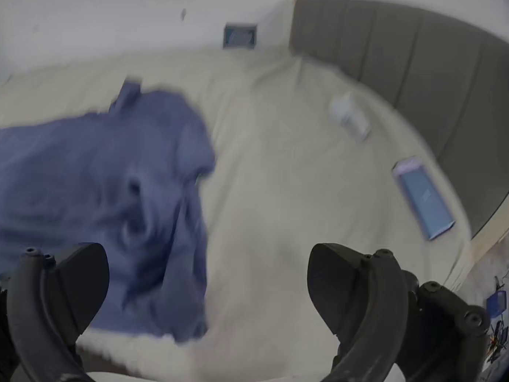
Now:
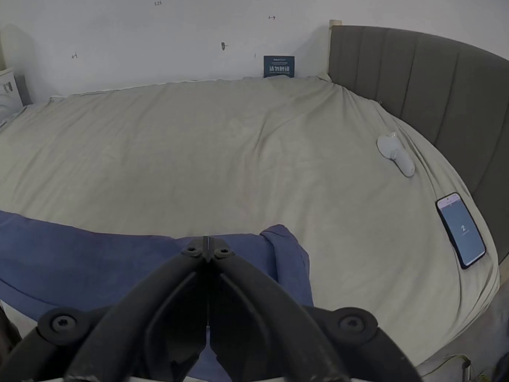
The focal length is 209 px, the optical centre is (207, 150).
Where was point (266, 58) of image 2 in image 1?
[227, 27]
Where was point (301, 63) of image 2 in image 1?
[263, 32]
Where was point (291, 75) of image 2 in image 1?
[253, 43]
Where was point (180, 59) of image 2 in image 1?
[140, 28]
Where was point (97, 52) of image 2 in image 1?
[57, 24]
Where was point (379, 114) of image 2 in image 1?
[336, 80]
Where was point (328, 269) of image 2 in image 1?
[259, 228]
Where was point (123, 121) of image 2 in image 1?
[73, 89]
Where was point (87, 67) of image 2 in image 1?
[47, 40]
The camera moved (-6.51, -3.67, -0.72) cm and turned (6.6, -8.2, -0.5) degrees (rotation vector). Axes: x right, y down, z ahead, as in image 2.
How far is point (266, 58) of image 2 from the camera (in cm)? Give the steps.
Same point in image 1: (227, 27)
Lens distortion: too large to triangulate
Depth: about 105.9 cm
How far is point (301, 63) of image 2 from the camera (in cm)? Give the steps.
Same point in image 1: (263, 32)
Lens distortion: too large to triangulate
Depth: about 104.2 cm
